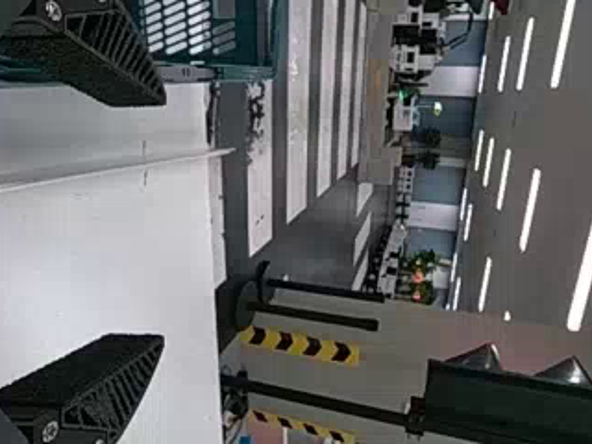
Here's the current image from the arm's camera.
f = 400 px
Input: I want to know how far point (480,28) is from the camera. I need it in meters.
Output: Around 12.486 meters
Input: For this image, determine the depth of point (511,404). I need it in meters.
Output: Around 1.554 meters
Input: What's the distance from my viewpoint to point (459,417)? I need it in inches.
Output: Around 62.8 inches
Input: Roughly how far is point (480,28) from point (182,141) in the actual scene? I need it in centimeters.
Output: Around 1471.8 centimeters
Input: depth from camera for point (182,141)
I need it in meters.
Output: Around 0.543 meters
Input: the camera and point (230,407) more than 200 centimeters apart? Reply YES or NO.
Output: YES
